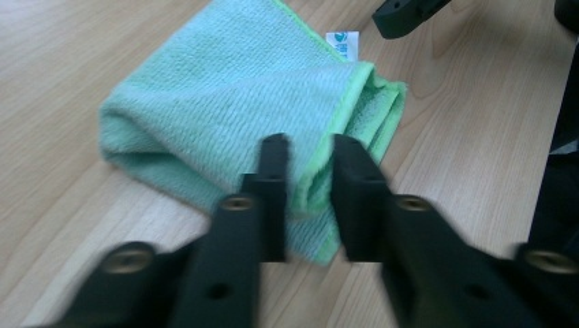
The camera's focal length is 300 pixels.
Where would the small white tag be in the camera's coordinate system (x right, y down, z forward)? Give x, y, z in centimetres.
(3.4, -7.5, 17.9)
